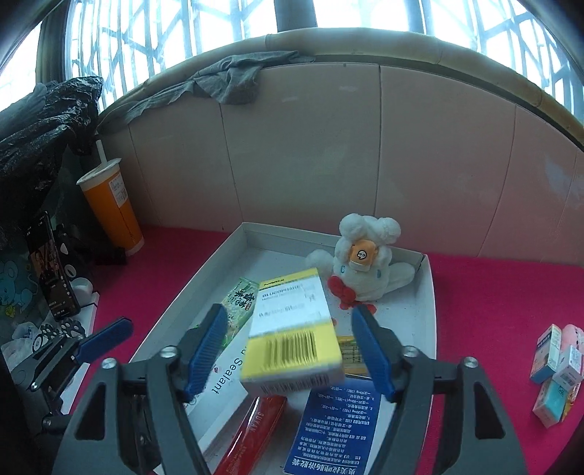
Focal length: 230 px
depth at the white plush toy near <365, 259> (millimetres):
206
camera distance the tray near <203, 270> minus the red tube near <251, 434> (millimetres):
142
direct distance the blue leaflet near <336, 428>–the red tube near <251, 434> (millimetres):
54
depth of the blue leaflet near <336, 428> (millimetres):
105
